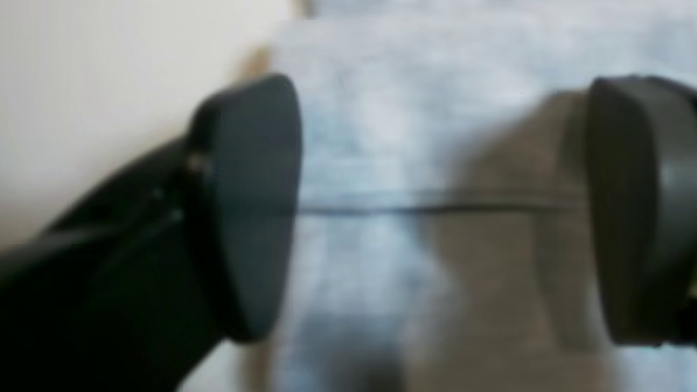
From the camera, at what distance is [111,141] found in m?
0.182

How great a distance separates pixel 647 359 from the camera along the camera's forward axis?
0.119 meters

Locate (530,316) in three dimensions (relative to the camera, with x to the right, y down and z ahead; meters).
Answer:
(0.038, 0.025, 0.129)

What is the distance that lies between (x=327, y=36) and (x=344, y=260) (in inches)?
1.99

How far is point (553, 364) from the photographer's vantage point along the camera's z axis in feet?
0.416

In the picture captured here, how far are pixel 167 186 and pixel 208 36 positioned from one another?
0.094 meters

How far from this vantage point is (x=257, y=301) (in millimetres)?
100

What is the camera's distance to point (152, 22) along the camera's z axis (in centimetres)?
17.7

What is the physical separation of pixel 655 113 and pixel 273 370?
108mm

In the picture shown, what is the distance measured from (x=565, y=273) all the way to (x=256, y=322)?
6.3 centimetres

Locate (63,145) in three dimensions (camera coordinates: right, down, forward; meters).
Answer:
(-0.076, -0.015, 0.189)

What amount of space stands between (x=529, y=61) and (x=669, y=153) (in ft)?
0.181

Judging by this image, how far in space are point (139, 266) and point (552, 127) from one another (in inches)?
3.05

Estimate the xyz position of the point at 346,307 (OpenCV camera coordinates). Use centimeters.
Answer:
(0.0, 2.4, 14.3)

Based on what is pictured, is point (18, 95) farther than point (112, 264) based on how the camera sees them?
Yes

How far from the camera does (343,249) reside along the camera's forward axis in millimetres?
142

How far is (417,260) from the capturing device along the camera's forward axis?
137 mm

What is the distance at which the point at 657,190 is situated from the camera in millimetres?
73

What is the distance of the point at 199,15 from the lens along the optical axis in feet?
0.560
